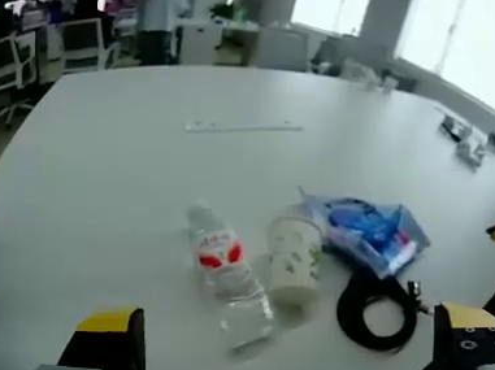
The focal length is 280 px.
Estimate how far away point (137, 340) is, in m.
0.080
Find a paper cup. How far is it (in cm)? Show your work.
Location: (295, 238)
Edge pixels: (294, 217), (294, 304)
Size in the image = 304 - 217 = 87 px
True size ≈ 9.5 cm
Depth = focal length × true size / size in the image = 280 × 9.5 / 87 = 30.6 cm
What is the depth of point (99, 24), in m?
1.625
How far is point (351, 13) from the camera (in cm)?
303.1
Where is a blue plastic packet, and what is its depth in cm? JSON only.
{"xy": [381, 236], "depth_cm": 34.7}
